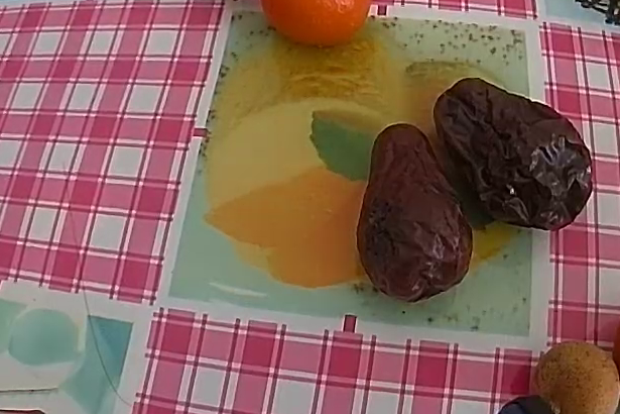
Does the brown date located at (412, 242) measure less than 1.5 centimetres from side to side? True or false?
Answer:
false
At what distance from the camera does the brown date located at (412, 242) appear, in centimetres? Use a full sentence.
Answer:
Looking through the camera, the brown date located at (412, 242) is about 15.8 centimetres away.
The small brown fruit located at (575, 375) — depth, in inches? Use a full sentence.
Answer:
The z-distance from the camera to the small brown fruit located at (575, 375) is 5.6 inches.
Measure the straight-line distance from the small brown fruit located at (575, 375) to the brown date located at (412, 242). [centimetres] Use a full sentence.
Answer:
Going straight from the small brown fruit located at (575, 375) to the brown date located at (412, 242) covers 5.8 centimetres.
